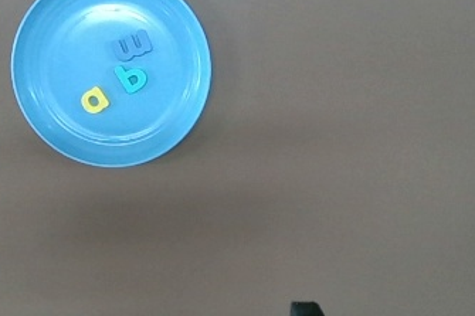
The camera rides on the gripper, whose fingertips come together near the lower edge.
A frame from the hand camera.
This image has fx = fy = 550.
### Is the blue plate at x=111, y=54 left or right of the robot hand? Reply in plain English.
Horizontally, the blue plate at x=111, y=54 is offset from the gripper to the left.

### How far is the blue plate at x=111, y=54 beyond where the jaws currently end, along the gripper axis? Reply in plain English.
Looking down the gripper's axis, the fingertips are behind the blue plate at x=111, y=54 by 0.402 meters.

